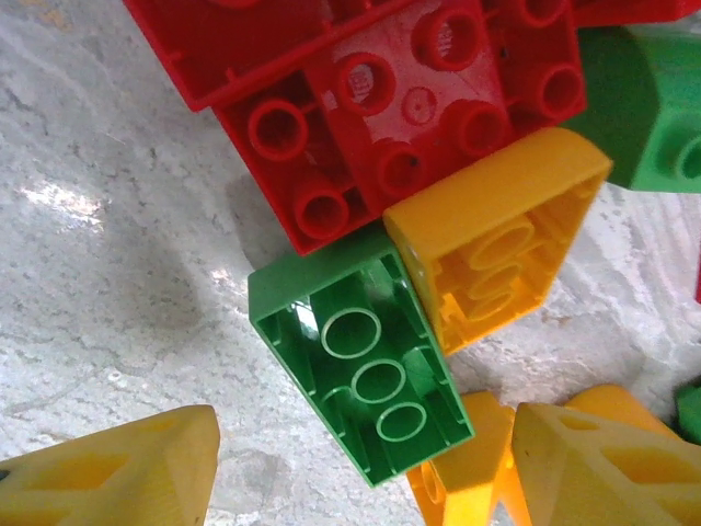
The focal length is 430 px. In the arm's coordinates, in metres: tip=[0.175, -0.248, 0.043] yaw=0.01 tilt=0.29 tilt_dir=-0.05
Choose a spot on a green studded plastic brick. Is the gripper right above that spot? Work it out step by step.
Green studded plastic brick: at (336, 312)
Going straight down, the gripper lands at: (348, 391)
Offset right in the picture ~ -0.003 m
Offset up in the picture ~ 0.024 m
Picture right, in the arm's axes = (cos(yaw), sin(yaw)) = (cos(0.01), sin(0.01)) = (1.000, 0.010)
Picture up, in the arm's axes = (-sin(yaw), cos(yaw)) = (-0.010, 1.000)
Move = offset right * picture right + offset up * picture up = -0.003 * (1.000, 0.010) + 0.024 * (-0.010, 1.000) = (-0.003, 0.024) m
Target = tip + move = (0.175, -0.248) + (-0.003, 0.024) = (0.172, -0.224) m
Distance to move = sqrt((-0.003)**2 + 0.024**2) = 0.024 m
Lined up (within 0.02 m)? 0.024 >= 0.02, so no
